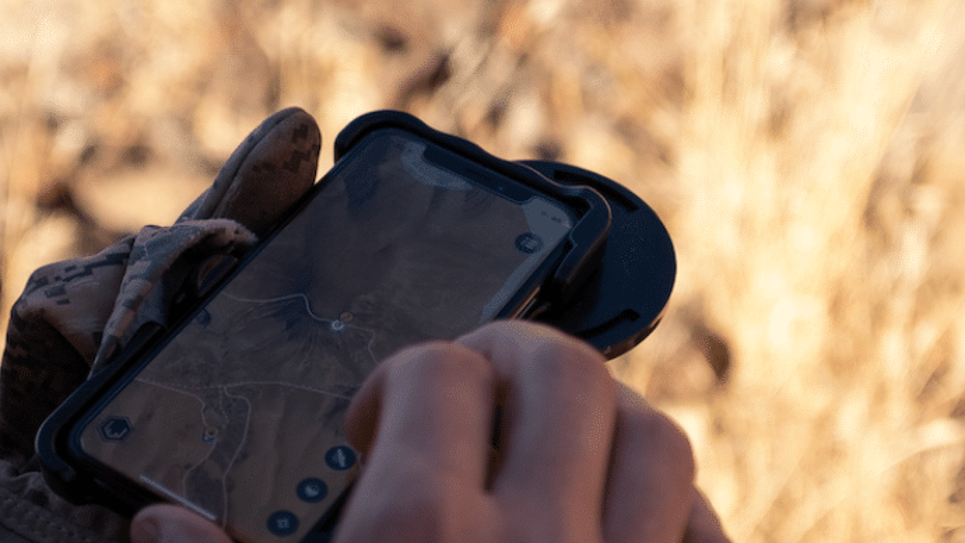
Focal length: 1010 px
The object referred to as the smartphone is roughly 16.5 cm long.
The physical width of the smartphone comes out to 7.2 cm.
